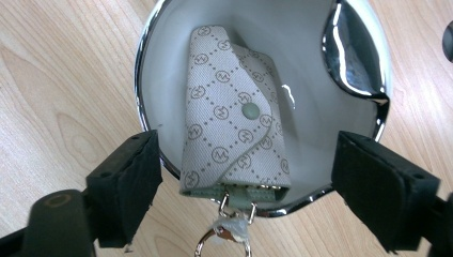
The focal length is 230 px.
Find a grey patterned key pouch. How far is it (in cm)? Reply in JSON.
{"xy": [235, 162], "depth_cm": 11.7}
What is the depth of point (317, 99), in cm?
14.6
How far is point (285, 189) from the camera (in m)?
0.129
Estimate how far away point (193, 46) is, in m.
0.146
